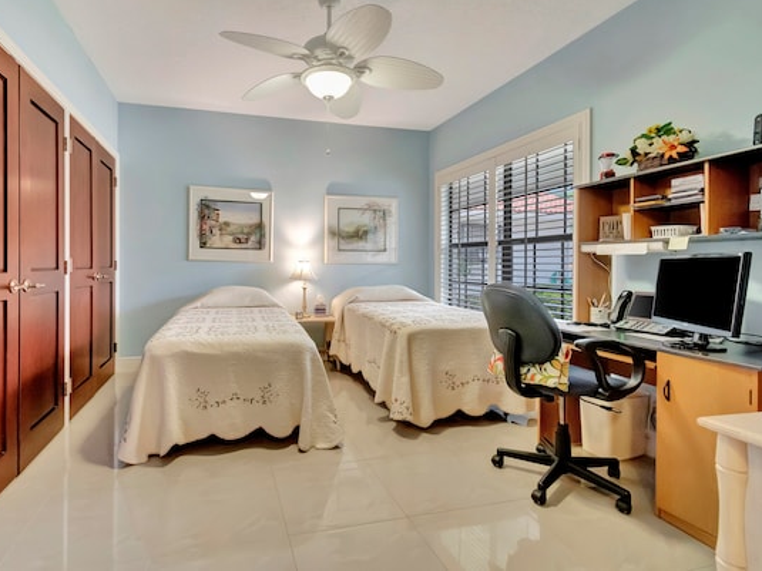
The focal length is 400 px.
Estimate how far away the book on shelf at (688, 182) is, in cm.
201.4
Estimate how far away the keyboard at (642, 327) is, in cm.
222.2
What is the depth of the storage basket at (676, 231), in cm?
207.4
